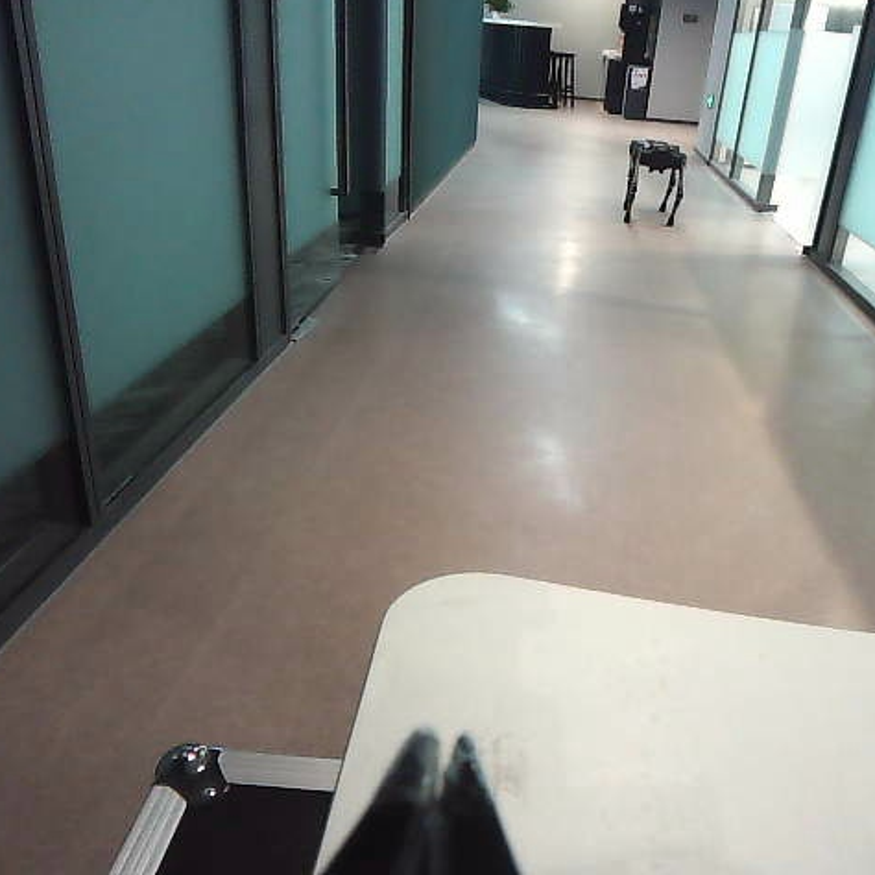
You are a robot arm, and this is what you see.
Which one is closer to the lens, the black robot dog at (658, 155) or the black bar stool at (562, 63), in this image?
The black robot dog is nearer the lens.
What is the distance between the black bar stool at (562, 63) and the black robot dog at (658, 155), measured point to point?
Straight line: 343.5 centimeters.
